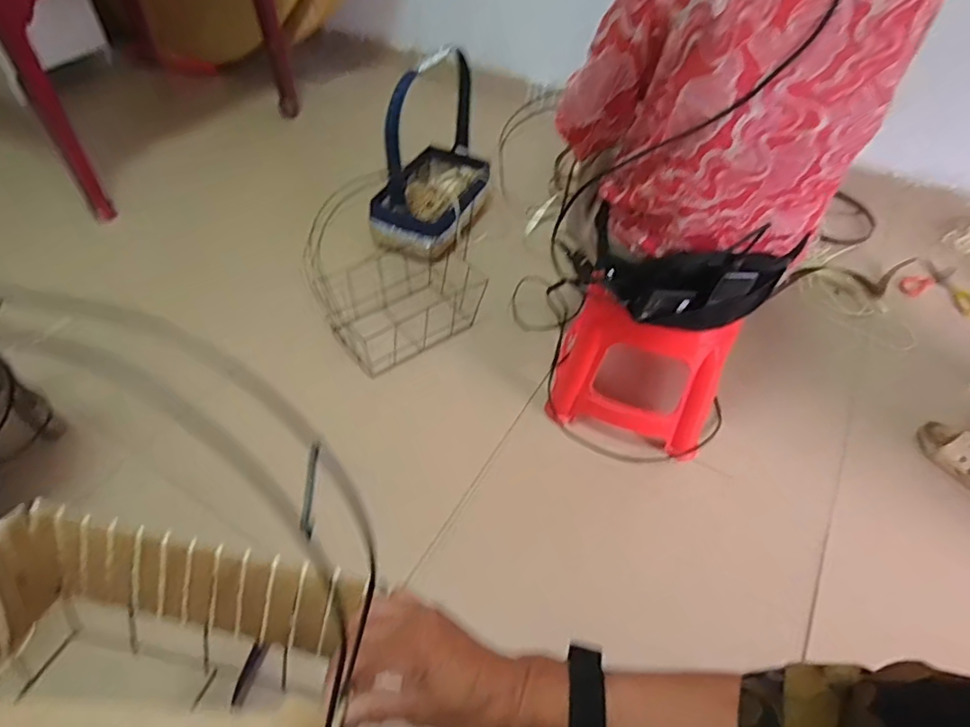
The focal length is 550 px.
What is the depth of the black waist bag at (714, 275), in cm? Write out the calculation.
Edge pixels: (594, 220), (800, 254)
True size ≈ 33.6 cm
Apparent size = sqrt((800 - 594)^2 + (254 - 220)^2) = 209 px
Distance = focal length * true size / apparent size = 550 * 33.6 / 209 = 88.4 cm
